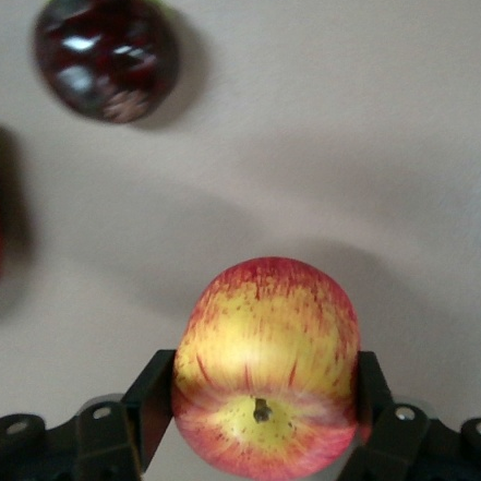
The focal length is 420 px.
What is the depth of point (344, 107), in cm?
21.7
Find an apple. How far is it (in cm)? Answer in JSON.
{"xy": [267, 358], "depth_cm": 12.7}
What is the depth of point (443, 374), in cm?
24.9
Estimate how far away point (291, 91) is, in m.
0.216
